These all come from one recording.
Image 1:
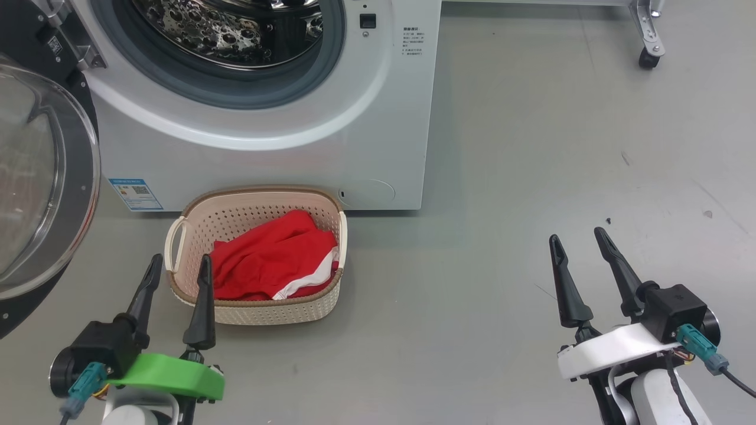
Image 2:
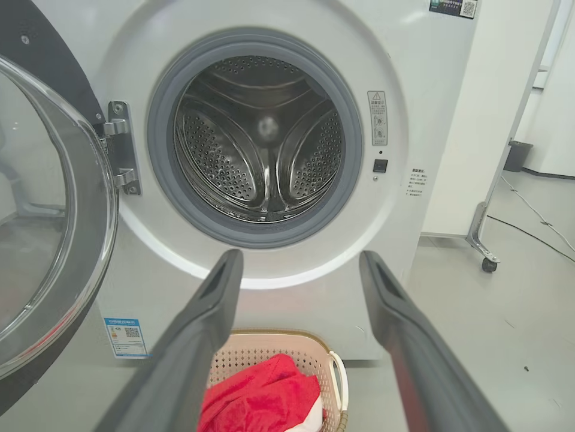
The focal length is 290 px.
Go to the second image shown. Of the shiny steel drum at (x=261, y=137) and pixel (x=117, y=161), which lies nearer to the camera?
pixel (x=117, y=161)
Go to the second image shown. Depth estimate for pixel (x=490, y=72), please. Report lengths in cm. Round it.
96 cm
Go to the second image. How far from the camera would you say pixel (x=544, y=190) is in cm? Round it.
240 cm
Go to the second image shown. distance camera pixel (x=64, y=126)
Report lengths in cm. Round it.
31 cm
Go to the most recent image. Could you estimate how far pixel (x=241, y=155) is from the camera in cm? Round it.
84 cm
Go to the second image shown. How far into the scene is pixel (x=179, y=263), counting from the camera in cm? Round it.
53 cm
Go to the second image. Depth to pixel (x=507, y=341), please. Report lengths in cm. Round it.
77 cm
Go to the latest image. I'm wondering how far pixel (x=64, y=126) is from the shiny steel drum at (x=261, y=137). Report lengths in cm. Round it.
55 cm
